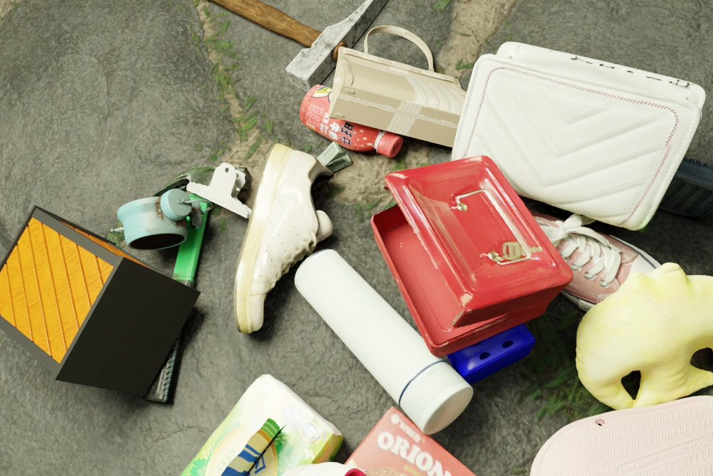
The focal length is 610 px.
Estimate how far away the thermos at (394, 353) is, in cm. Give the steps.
Edges: (304, 260), (456, 418)
True size across the line of sight ≈ 23.6 cm
Apparent size = √((456 - 304)² + (418 - 260)²) = 219 px
Distance from the camera = focal length · true size / apparent size = 610 · 23.6 / 219 = 65.7 cm
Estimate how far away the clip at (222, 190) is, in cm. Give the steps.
Edges: (188, 183), (251, 213)
True size across the line of sight ≈ 9.1 cm
Apparent size = √((251 - 188)² + (213 - 183)²) = 70 px
Distance from the camera = focal length · true size / apparent size = 610 · 9.1 / 70 = 79.3 cm
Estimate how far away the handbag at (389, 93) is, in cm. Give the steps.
Edges: (336, 64), (465, 96)
True size across the line of sight ≈ 17.2 cm
Apparent size = √((465 - 336)² + (96 - 64)²) = 133 px
Distance from the camera = focal length · true size / apparent size = 610 · 17.2 / 133 = 78.9 cm
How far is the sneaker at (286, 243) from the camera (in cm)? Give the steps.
Edges: (300, 150), (252, 332)
True size across the line of sight ≈ 23.1 cm
Apparent size = √((300 - 252)² + (332 - 150)²) = 188 px
Distance from the camera = focal length · true size / apparent size = 610 · 23.1 / 188 = 75.0 cm
